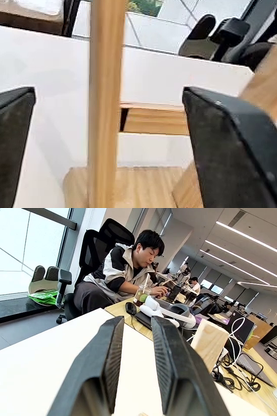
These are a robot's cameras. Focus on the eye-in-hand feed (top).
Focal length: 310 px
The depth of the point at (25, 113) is 9.3 centimeters.
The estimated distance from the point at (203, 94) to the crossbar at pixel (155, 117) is 15.8 centimeters.
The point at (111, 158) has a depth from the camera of 23.3 centimeters.
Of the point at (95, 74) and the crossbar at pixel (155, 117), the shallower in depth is the point at (95, 74).
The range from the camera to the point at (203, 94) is 9.3 centimeters.
